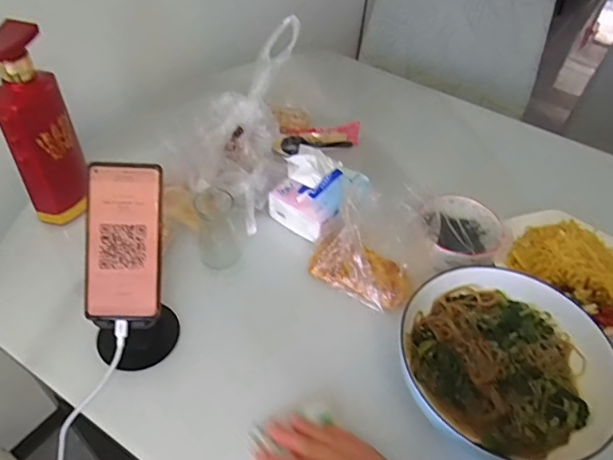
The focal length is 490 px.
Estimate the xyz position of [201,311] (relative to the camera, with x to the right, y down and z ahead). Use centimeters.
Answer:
(-13.6, 10.6, 63.5)

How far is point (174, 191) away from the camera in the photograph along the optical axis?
663 mm

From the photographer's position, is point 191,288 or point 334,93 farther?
point 334,93

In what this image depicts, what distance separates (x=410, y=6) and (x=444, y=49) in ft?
0.446

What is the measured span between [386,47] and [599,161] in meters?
0.562

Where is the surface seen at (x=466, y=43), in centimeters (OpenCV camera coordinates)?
(39.8, -46.3, 121.7)

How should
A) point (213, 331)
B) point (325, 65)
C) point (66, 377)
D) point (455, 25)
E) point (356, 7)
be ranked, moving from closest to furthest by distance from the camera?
1. point (66, 377)
2. point (213, 331)
3. point (325, 65)
4. point (455, 25)
5. point (356, 7)

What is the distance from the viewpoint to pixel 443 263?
2.129 ft

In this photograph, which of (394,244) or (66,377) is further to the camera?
(394,244)

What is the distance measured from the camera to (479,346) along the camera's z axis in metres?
0.553

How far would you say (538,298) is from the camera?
1.938ft

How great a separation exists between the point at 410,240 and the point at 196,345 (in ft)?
1.026

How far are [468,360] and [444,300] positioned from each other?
79mm

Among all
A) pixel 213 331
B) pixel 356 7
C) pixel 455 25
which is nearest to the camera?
pixel 213 331

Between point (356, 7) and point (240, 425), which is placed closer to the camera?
point (240, 425)

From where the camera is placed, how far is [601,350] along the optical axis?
0.541 m

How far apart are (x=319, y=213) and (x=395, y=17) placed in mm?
761

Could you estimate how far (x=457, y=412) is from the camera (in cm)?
52.5

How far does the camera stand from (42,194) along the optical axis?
634 millimetres

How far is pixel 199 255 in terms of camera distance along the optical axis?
0.660 m

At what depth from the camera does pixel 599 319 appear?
0.604m

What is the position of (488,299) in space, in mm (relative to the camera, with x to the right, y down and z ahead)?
(222, 84, 598)

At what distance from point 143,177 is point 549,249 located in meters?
0.524
